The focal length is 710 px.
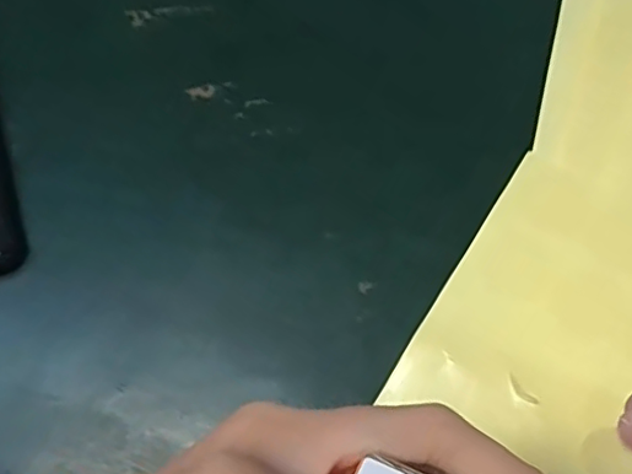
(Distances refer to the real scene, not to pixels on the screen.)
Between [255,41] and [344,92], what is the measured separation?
0.053 metres

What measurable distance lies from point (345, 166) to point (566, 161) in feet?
0.311

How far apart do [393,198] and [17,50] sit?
19.5 centimetres

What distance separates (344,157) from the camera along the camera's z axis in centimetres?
31.6

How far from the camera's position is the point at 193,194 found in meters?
0.319

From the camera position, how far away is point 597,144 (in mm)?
289

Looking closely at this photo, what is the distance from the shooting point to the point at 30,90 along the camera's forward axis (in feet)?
1.159

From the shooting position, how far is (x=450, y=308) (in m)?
0.272

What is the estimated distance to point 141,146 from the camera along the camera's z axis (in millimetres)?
331

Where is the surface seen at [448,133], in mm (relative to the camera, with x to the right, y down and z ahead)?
(60, -45, 308)

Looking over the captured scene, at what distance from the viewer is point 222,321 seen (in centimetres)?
29.5

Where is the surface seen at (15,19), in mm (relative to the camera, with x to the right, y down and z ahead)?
(-140, -103, 371)

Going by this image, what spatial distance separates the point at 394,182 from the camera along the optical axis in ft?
1.003

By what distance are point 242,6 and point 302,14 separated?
3.0 cm

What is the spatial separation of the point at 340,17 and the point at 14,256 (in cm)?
18.3

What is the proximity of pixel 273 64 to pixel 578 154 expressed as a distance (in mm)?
147

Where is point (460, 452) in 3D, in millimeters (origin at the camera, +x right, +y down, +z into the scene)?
(35, 51, 161)

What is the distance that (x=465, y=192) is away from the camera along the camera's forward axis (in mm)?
292
